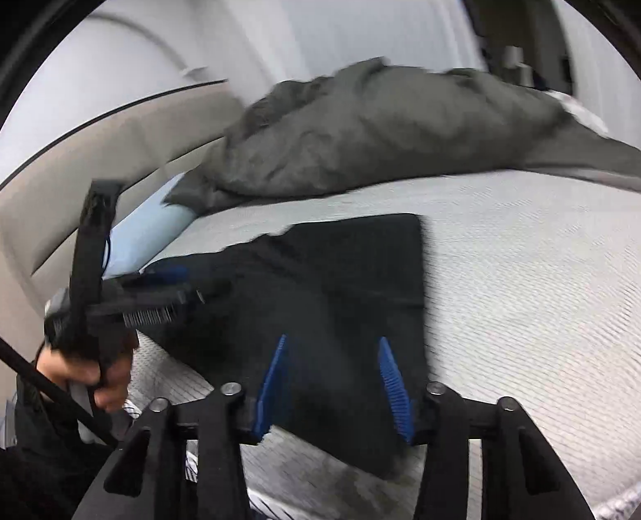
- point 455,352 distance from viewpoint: 176 millimeters.
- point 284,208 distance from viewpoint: 609 millimeters.
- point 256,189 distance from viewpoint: 684 millimeters.
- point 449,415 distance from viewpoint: 58 millimeters.
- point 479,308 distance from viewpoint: 201 millimeters.
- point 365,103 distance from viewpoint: 496 millimeters.
